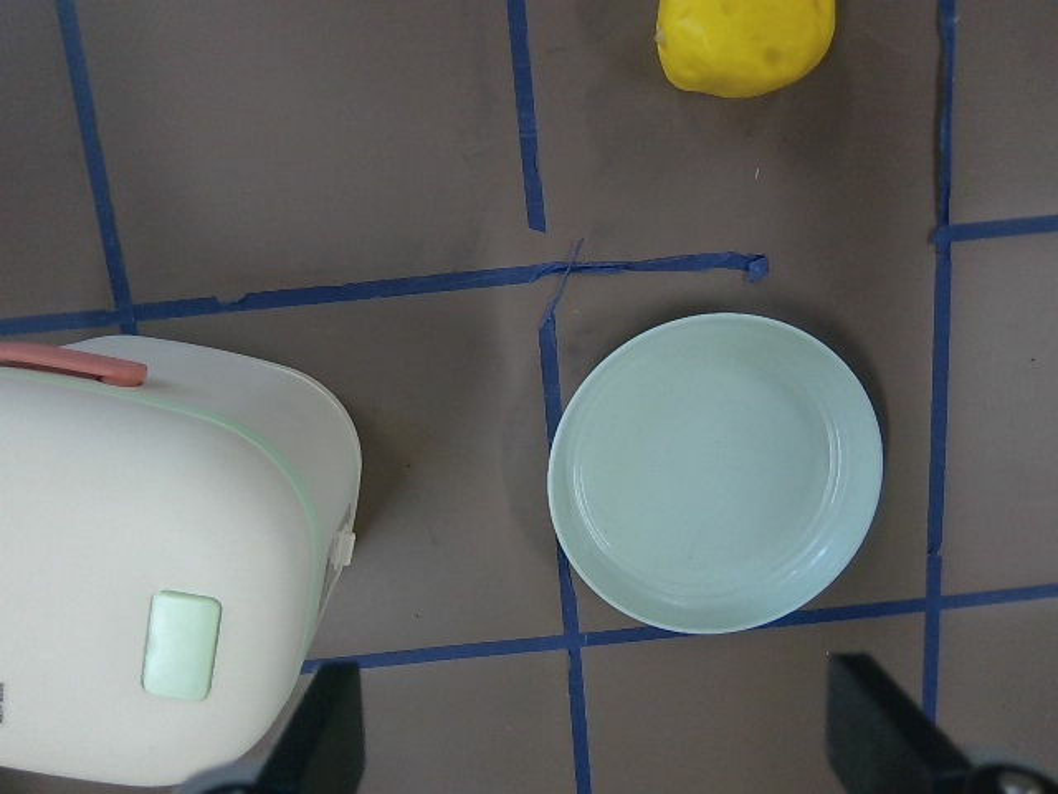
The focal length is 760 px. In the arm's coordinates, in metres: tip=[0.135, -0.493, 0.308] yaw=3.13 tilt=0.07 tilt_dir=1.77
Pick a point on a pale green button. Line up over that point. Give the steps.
Pale green button: pixel (185, 621)
Going straight down, the gripper lands at: (546, 411)
Offset right in the picture ≈ -0.143 m
Offset up in the picture ≈ -0.046 m
Picture right, in the arm's axes = (cos(yaw), sin(yaw)) = (cos(3.13), sin(3.13)) = (-1.000, 0.012)
Picture up, in the arm's axes = (-sin(yaw), cos(yaw)) = (-0.012, -1.000)
Move = offset right × picture right + offset up × picture up = -0.143 × (-1.000, 0.012) + (-0.046) × (-0.012, -1.000) = (0.144, 0.044) m
Goal = tip + move = (0.135, -0.493) + (0.144, 0.044) = (0.279, -0.449) m
Length of the move = √(0.144² + 0.044²) = 0.151 m
Already lined up (within 0.02 m)? 0.151 ≥ 0.02, so no
